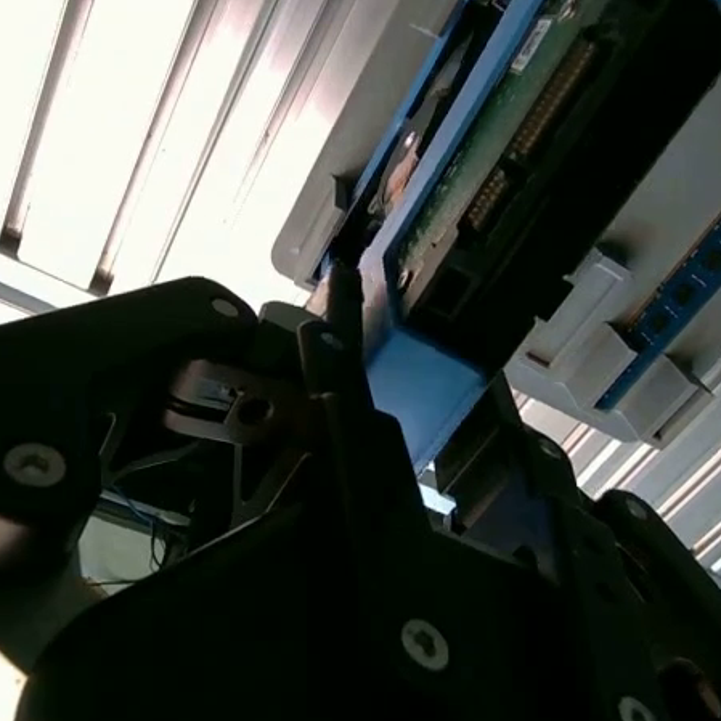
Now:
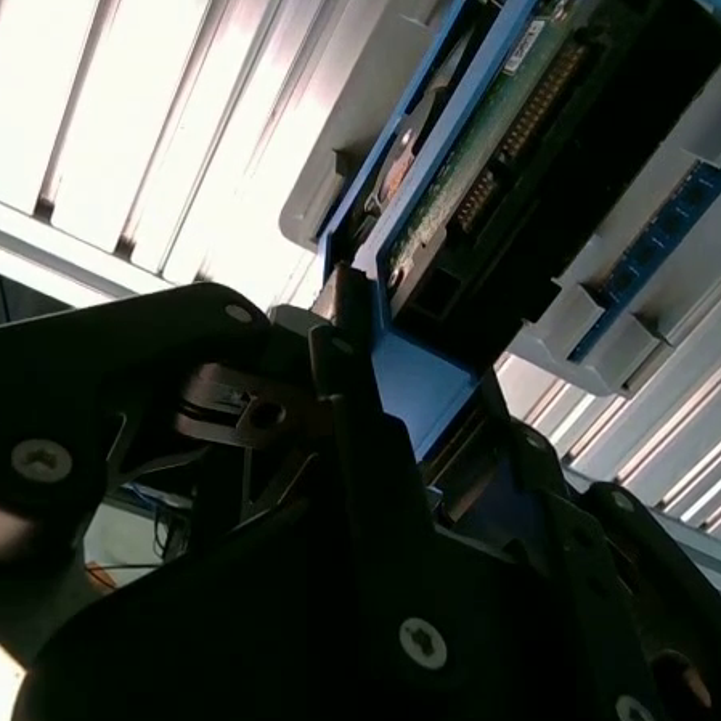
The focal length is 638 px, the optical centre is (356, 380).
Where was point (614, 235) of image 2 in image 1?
[646, 269]
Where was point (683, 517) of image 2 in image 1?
[714, 566]
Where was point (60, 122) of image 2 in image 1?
[25, 145]
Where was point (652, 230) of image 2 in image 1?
[691, 265]
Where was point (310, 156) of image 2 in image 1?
[308, 179]
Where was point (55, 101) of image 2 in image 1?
[19, 121]
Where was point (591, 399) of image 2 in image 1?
[617, 444]
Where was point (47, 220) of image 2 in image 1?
[13, 254]
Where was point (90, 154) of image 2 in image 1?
[60, 180]
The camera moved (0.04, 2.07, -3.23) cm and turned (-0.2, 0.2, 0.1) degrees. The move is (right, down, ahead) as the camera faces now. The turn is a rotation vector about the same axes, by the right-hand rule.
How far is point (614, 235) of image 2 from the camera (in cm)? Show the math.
Match in image 1: (646, 269)
Lens distortion: small
Corrected for the turn = (646, 269) rotated by (0.2, -0.2, -0.1) degrees = (643, 266)
Shift in y = 266 - 235 = 31 px
Pixels from centre = 266 - 380 = -114 px
Depth = (focal length × move down - pixels from centre × move ahead) / shift = (638 × 2.07 - (-114) × (-3.23)) / 31 = (1320.66 - 368.22) / 31 = 952.44 / 31 = 30.7 cm
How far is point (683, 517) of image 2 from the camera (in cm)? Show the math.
Match in image 1: (714, 566)
Lens distortion: small
Corrected for the turn = (714, 566) rotated by (0.2, -0.2, -0.1) degrees = (711, 563)
Shift in y = 563 - 517 = 46 px
Pixels from centre = 563 - 380 = 183 px
Depth = (focal length × move down - pixels from centre × move ahead) / shift = (638 × 2.07 - 183 × (-3.23)) / 46 = (1320.66 - (-591.09)) / 46 = 1911.75 / 46 = 41.6 cm
